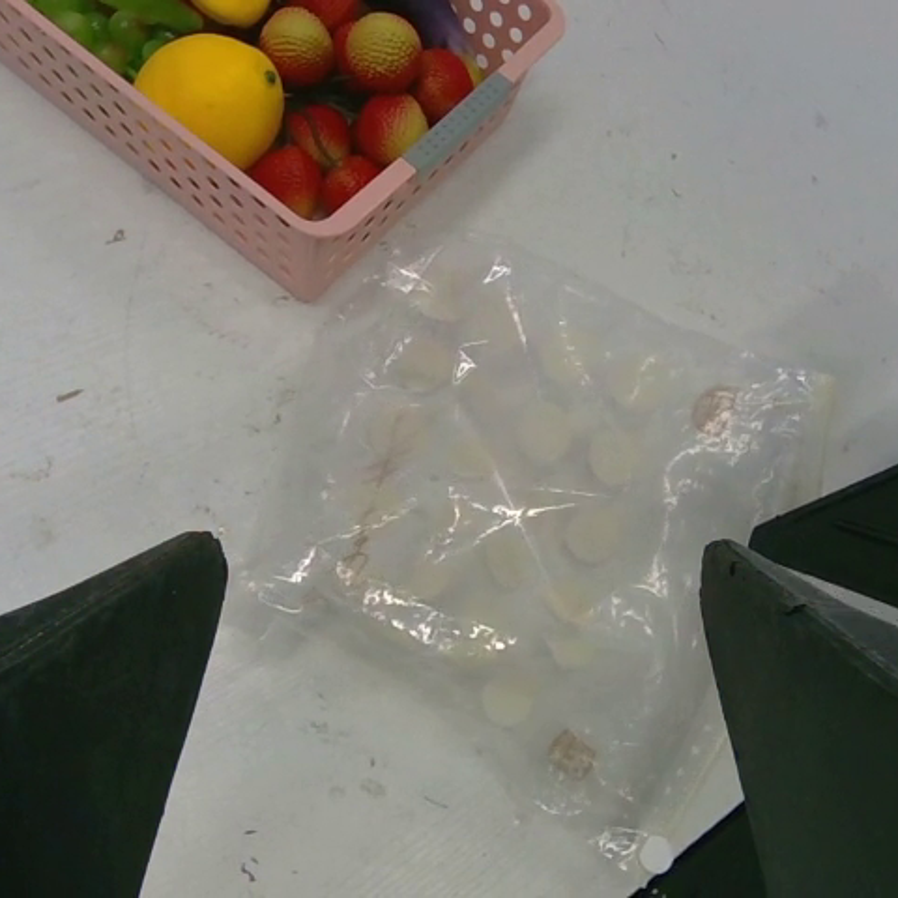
Question: Which thirds line would the basket at pixel (302, 251) have to cross the centre of the frame to reach: left or right?
A) right
B) left
Answer: A)

Question: Seen through the back of a slide of this image, which side holds the yellow round fruit at pixel (208, 75), right or left?
A) right
B) left
Answer: A)

